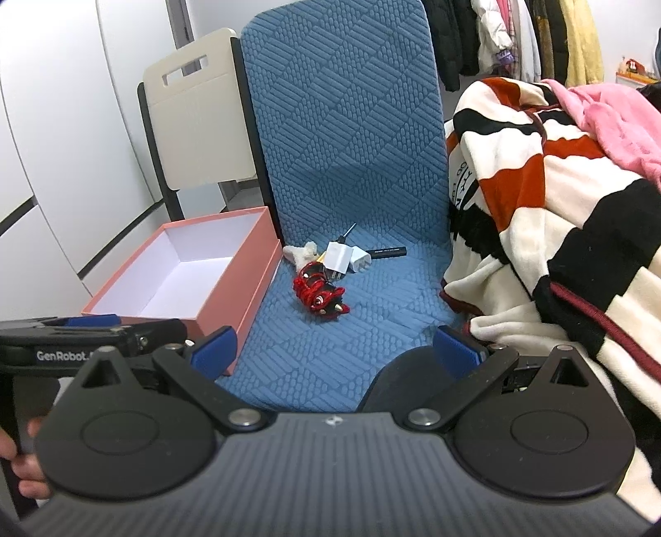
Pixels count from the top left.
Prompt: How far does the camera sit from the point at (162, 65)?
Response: 0.535 m

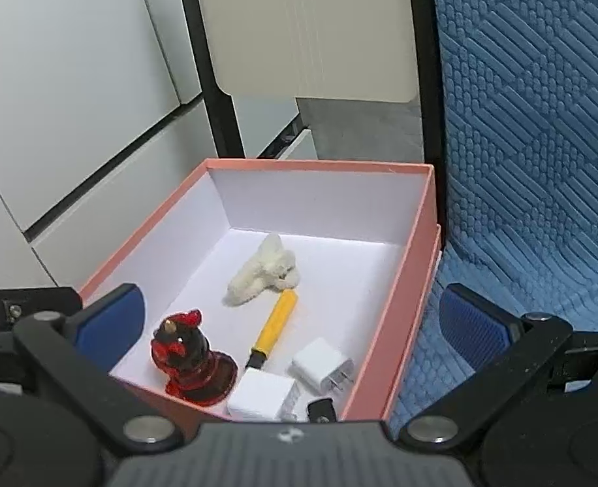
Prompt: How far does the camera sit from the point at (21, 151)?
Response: 0.551 m

